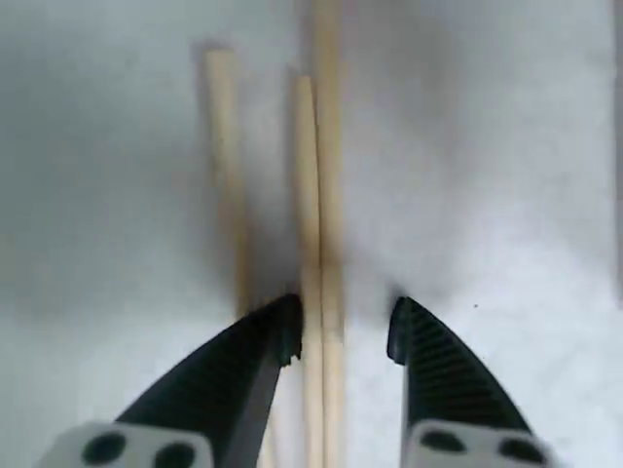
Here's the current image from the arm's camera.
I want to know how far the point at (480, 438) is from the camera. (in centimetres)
about 7.8 centimetres
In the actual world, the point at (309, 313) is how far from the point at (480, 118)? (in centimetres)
about 7.5 centimetres
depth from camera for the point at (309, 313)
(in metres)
about 0.136 metres
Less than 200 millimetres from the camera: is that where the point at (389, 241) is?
yes
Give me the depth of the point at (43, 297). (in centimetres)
about 13.1 centimetres
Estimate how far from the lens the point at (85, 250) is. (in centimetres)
about 12.8 centimetres
